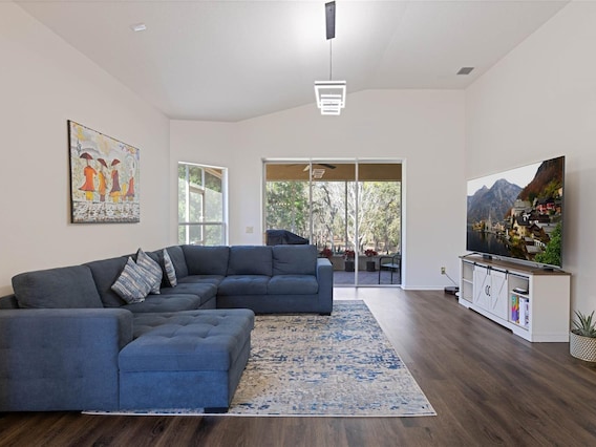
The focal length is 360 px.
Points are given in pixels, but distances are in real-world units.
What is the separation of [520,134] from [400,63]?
195 cm

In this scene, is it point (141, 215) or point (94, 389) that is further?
point (141, 215)

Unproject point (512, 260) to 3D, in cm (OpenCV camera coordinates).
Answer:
(265, 46, 433)

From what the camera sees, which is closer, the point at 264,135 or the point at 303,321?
the point at 303,321

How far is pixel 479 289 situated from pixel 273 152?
399 centimetres

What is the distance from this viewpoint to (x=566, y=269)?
3709 mm

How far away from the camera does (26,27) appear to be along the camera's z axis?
2799 millimetres

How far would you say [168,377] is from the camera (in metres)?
2.22

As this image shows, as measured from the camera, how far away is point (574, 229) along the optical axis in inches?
141

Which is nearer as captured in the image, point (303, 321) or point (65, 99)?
point (65, 99)

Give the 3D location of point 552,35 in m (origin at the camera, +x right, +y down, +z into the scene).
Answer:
(2.86, -2.12, 3.92)

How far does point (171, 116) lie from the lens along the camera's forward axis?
19.0ft

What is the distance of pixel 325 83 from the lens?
11.7 ft

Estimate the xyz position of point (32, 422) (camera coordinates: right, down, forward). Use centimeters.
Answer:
(-158, 118, 221)

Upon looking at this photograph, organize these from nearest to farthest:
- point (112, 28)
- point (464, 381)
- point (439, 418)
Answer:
point (439, 418)
point (464, 381)
point (112, 28)

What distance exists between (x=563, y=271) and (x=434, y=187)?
287 centimetres

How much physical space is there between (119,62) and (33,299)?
8.27 feet

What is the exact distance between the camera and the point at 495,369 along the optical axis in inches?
113

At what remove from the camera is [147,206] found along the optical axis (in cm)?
495

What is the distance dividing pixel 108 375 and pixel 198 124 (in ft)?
15.4

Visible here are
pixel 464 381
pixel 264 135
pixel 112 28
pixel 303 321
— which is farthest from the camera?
pixel 264 135

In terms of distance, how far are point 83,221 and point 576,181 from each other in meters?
4.88

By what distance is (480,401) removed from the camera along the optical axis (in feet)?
7.75
